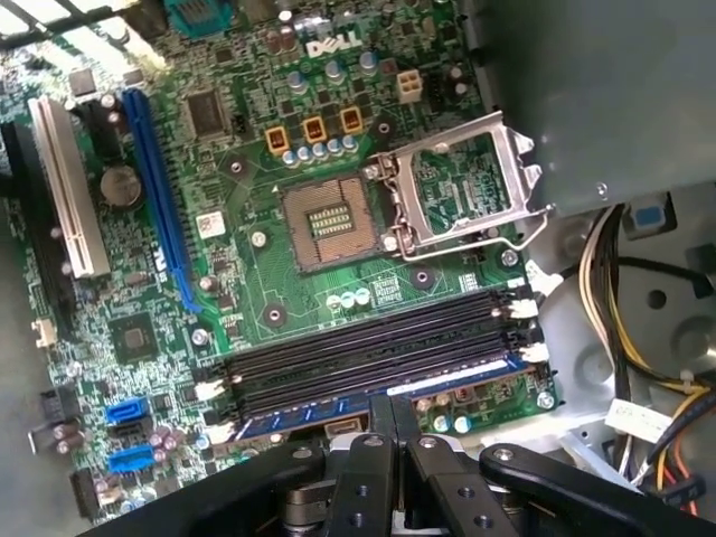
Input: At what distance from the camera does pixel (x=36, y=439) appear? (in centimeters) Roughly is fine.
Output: 21 centimeters
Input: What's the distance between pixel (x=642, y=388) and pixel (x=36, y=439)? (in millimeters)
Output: 295 millimeters
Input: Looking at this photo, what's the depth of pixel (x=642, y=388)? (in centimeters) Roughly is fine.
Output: 22 centimeters
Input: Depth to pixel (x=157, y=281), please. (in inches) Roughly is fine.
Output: 9 inches
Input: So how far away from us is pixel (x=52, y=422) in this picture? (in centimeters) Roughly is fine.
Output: 21 centimeters
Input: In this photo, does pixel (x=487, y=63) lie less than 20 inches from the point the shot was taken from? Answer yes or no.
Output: Yes
